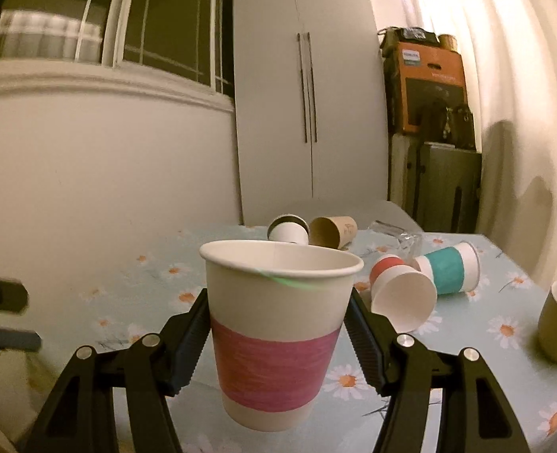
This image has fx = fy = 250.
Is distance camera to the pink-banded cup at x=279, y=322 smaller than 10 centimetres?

Yes.

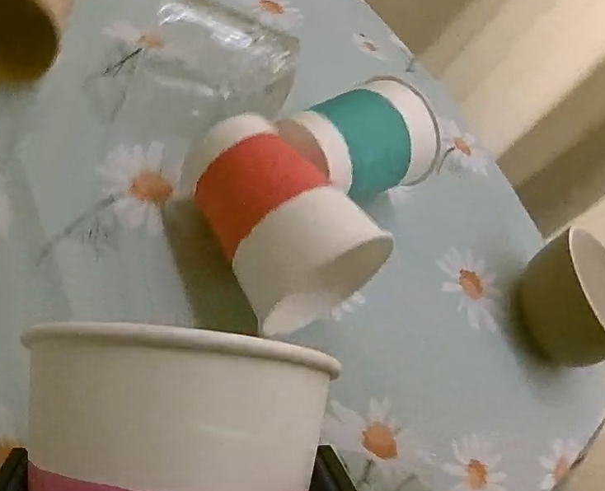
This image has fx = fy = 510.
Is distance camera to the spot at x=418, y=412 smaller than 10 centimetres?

No.

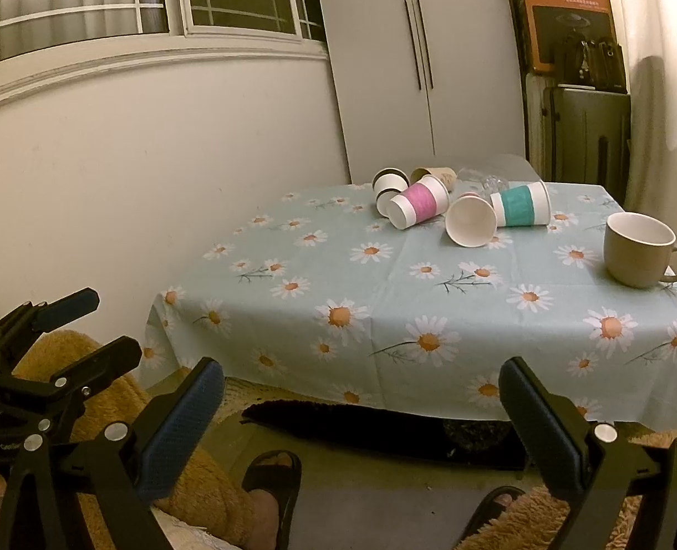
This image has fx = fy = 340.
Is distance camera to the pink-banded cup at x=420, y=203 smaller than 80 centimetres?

Yes.

